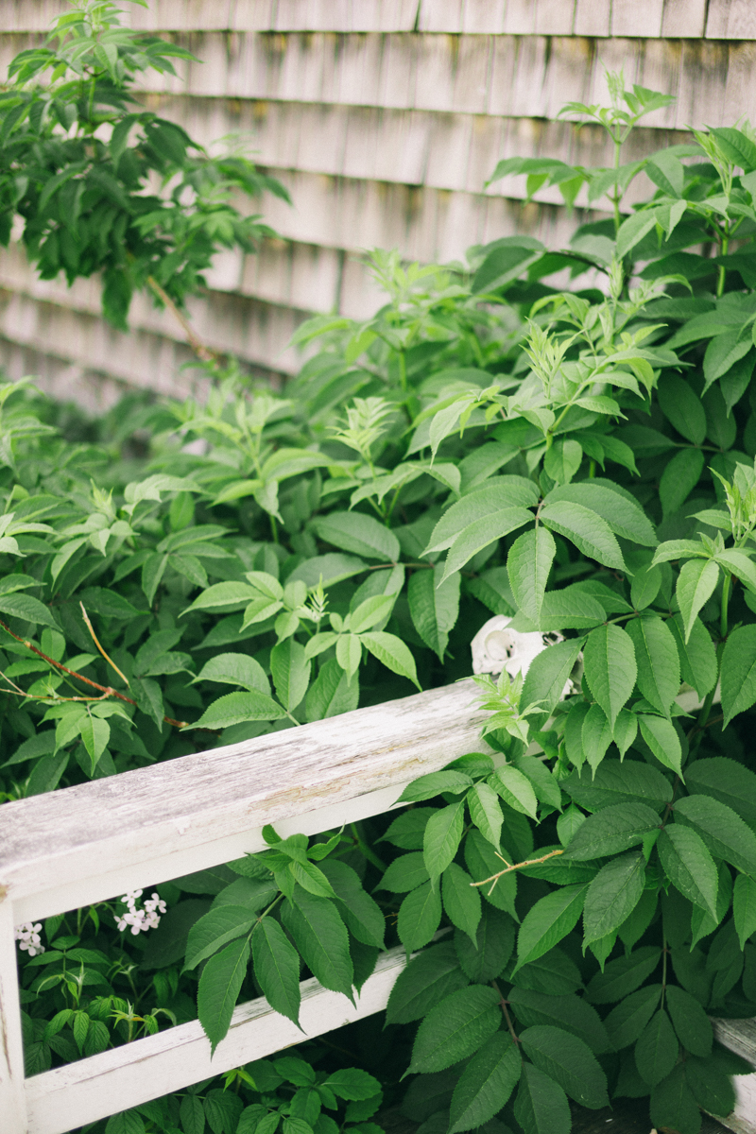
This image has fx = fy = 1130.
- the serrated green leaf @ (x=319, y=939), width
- Best guess: 40 mm.
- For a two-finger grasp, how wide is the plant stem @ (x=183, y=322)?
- 13 mm wide.
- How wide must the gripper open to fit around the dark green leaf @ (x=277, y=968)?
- Approximately 34 mm.
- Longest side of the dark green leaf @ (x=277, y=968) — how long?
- close to 84 mm
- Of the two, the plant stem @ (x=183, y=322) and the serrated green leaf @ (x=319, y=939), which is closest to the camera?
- It looks like the serrated green leaf is nearer.
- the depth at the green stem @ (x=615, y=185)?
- It's roughly 1147 mm from the lens.
